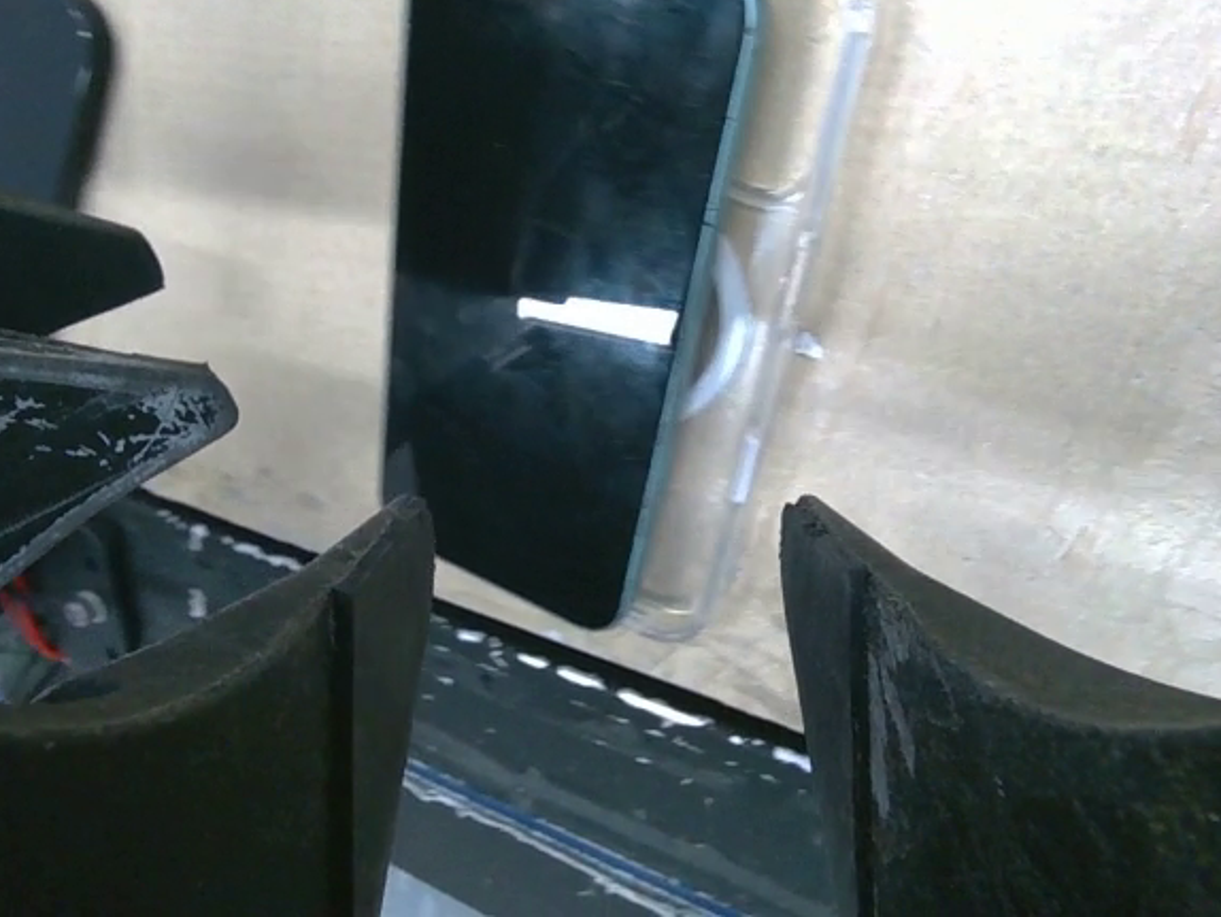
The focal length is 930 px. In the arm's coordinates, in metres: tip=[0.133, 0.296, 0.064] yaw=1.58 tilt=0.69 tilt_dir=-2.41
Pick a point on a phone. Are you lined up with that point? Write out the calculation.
Phone: at (583, 22)
Spot straight below the gripper: (740, 402)
Error right in the image: about -0.028 m
Error up in the image: about 0.074 m
Image right, in the arm's axes = (cos(yaw), sin(yaw)) = (cos(1.58), sin(1.58)) = (-0.009, 1.000)
Image up, in the arm's axes = (-sin(yaw), cos(yaw)) = (-1.000, -0.009)
Move = error right * image right + error up * image up = -0.028 * (-0.009, 1.000) + 0.074 * (-1.000, -0.009) = (-0.074, -0.029) m
New position = tip + move = (0.133, 0.296) + (-0.074, -0.029) = (0.059, 0.267) m
Distance to move = sqrt((-0.074)^2 + (-0.029)^2) = 0.079 m
Lined up (within 0.02 m)? 0.079 >= 0.02, so no
